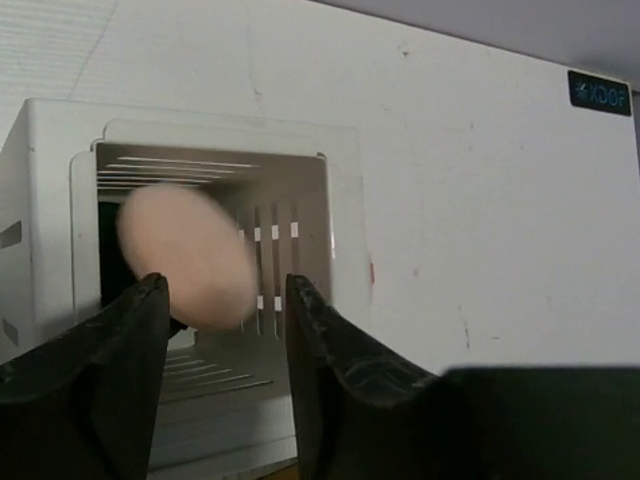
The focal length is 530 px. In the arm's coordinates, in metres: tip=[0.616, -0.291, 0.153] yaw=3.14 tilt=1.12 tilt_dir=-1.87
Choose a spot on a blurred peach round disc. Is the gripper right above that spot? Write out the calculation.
Blurred peach round disc: pixel (185, 251)
Spot straight below the gripper: (99, 295)
Offset right in the image ≈ 0.006 m
Offset up in the image ≈ 0.014 m
Image right, in the arm's axes = (cos(yaw), sin(yaw)) = (cos(3.14), sin(3.14)) = (-1.000, 0.002)
Image up, in the arm's axes = (-sin(yaw), cos(yaw)) = (-0.002, -1.000)
Move = offset right × image right + offset up × image up = 0.006 × (-1.000, 0.002) + 0.014 × (-0.002, -1.000) = (-0.006, -0.014) m
Goal = tip + move = (0.616, -0.291) + (-0.006, -0.014) = (0.610, -0.305) m
Length of the move = √((-0.006)² + (-0.014)²) = 0.015 m
Lined up (within 0.02 m)? 0.015 < 0.02, so yes
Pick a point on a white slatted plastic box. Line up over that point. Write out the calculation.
White slatted plastic box: pixel (39, 208)
Spot straight below the gripper: (99, 295)
Offset right in the image ≈ -0.050 m
Offset up in the image ≈ 0.018 m
Image right, in the arm's axes = (cos(yaw), sin(yaw)) = (cos(3.14), sin(3.14)) = (-1.000, 0.002)
Image up, in the arm's axes = (-sin(yaw), cos(yaw)) = (-0.002, -1.000)
Move = offset right × image right + offset up × image up = -0.050 × (-1.000, 0.002) + 0.018 × (-0.002, -1.000) = (0.050, -0.018) m
Goal = tip + move = (0.616, -0.291) + (0.050, -0.018) = (0.666, -0.309) m
Length of the move = √(0.050² + (-0.018)²) = 0.053 m
Lined up to begin with (within 0.02 m)? 0.053 ≥ 0.02, so no
